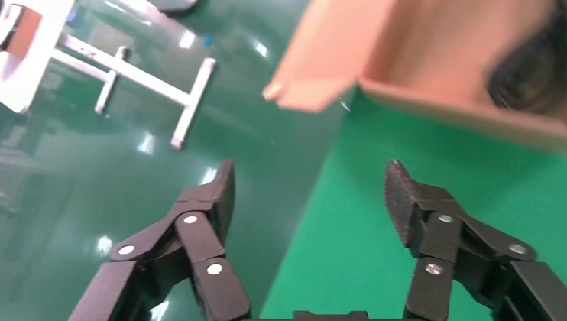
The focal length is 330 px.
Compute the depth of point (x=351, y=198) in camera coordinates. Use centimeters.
I'd estimate 37.0 centimeters.
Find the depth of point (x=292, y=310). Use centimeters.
I'd estimate 38.2 centimeters.
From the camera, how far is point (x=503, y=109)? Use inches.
10.3 inches, roughly.
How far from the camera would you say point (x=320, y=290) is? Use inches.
Looks like 14.4 inches.
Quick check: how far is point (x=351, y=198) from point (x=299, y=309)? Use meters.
I'd say 0.143 meters.
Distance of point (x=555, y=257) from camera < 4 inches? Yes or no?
No.
